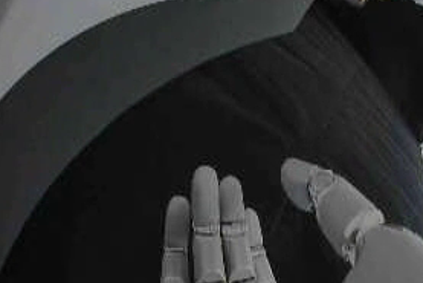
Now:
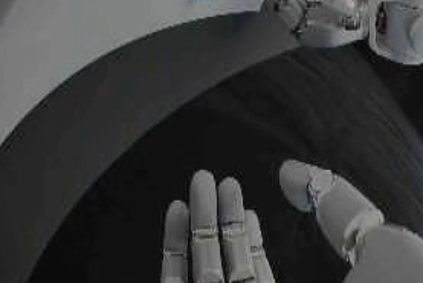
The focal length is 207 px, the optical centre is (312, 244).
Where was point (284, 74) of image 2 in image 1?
[272, 63]
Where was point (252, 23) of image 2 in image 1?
[230, 6]
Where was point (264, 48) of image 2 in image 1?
[246, 32]
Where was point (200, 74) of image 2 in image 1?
[174, 57]
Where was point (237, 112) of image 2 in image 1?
[221, 100]
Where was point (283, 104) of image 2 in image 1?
[269, 94]
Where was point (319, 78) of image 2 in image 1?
[309, 69]
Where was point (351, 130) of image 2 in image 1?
[340, 122]
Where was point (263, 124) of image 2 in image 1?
[248, 113]
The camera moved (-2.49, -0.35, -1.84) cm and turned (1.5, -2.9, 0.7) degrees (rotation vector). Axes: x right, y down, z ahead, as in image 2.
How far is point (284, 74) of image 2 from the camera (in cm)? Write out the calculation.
In image 1: (272, 63)
Lens distortion: too large to triangulate
Estimated depth ≈ 107.8 cm
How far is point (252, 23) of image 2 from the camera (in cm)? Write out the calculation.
In image 1: (230, 6)
Lens distortion: too large to triangulate
Estimated depth ≈ 28.5 cm
